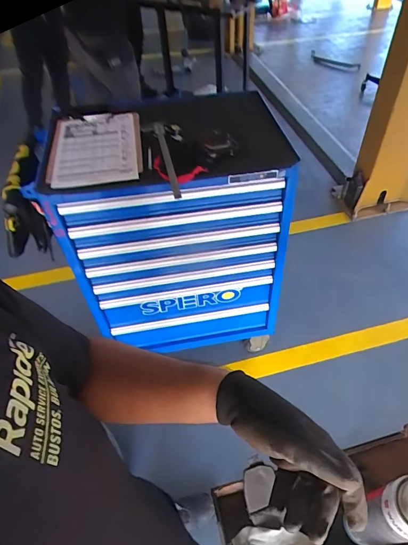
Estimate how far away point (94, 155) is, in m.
1.06
